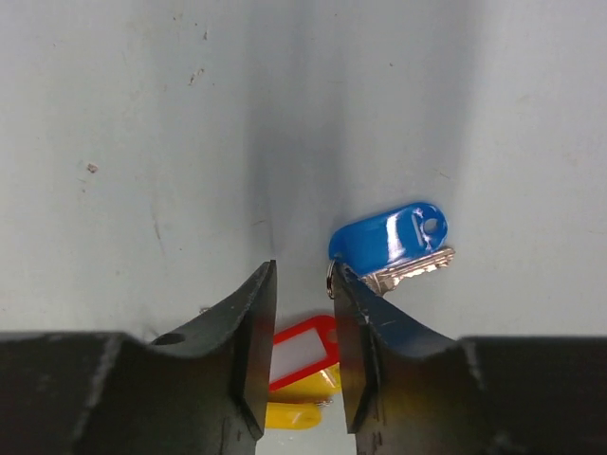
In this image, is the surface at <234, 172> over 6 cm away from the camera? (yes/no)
yes
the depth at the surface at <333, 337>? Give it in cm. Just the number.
16.2
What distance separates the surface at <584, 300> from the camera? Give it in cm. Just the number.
15.4
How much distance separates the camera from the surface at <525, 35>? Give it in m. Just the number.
0.131
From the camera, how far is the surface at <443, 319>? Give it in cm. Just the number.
16.1
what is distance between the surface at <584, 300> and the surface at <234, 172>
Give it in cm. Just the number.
15.6
